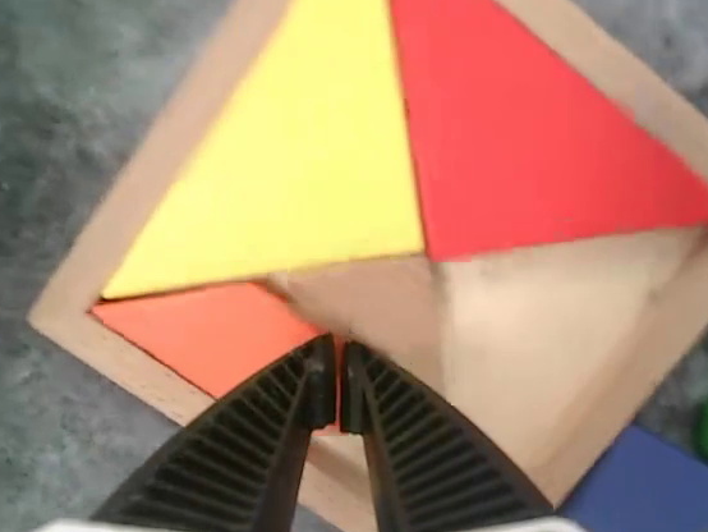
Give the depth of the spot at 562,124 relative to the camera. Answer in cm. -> 12.2 cm
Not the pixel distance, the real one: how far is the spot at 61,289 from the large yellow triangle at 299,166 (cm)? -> 5.8 cm
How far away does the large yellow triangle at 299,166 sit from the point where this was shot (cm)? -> 12.1 cm
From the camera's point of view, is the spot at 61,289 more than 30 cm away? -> No
